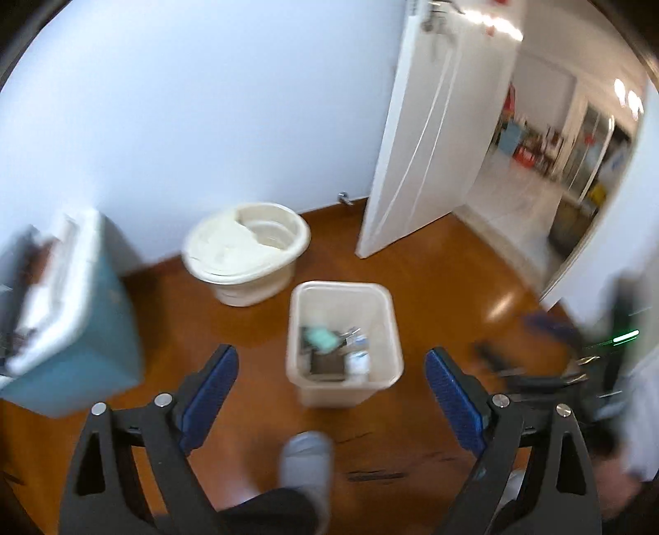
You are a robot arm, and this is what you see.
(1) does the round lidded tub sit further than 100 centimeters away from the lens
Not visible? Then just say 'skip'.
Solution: no
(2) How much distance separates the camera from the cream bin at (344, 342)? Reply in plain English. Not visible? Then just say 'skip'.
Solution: From where the picture was taken, the cream bin at (344, 342) is about 66 centimeters away.
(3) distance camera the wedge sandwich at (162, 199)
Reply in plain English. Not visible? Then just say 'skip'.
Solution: skip
